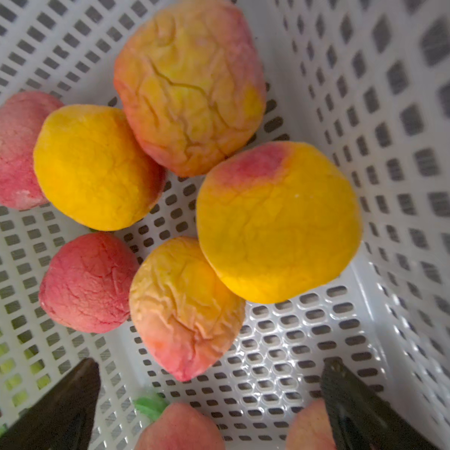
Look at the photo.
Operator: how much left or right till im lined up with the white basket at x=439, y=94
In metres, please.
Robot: right 0.044
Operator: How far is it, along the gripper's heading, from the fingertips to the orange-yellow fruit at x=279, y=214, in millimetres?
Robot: 17
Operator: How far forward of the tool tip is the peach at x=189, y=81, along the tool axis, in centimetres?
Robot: 3.9
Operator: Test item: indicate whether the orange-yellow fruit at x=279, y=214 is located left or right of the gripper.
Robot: right
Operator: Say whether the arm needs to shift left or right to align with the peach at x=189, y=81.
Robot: left
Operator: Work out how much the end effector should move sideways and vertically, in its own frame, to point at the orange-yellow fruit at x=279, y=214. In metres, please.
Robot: right 0.021 / up 0.053
